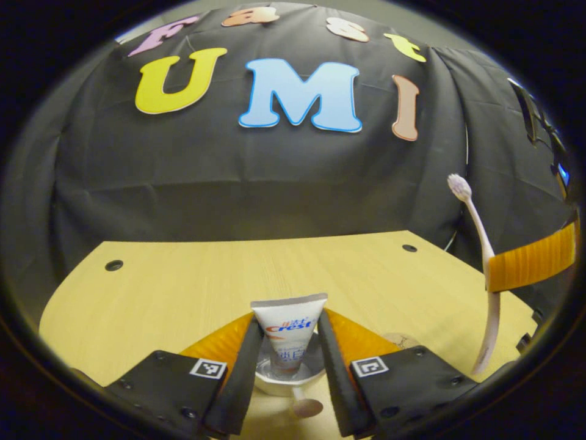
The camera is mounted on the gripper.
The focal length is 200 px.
**camera-to-point at column 236, row 151 minus camera-to-toothpaste @ column 288, row 330 in centimeters?**
Roughly 41.0 cm.

**Give the depth of the point at column 375, row 119 relative to the camera. [centimeters]**
Roughly 57.9 cm.

**What is the depth value of the point at column 309, row 129 in centimeters?**
Roughly 54.7 cm.

